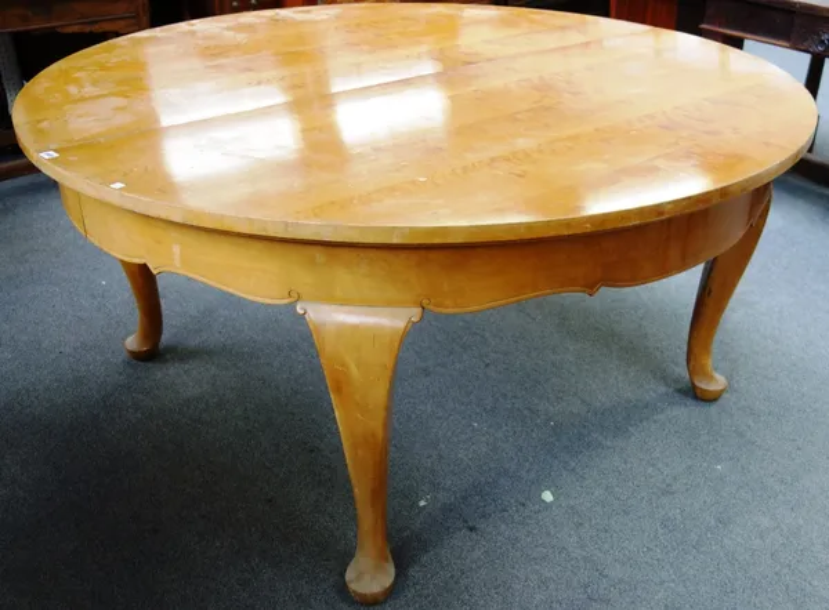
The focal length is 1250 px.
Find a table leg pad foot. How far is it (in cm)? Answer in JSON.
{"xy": [369, 580], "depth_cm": 246.4}
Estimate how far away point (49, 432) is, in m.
2.924
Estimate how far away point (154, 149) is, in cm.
233.5
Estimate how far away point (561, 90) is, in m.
2.685
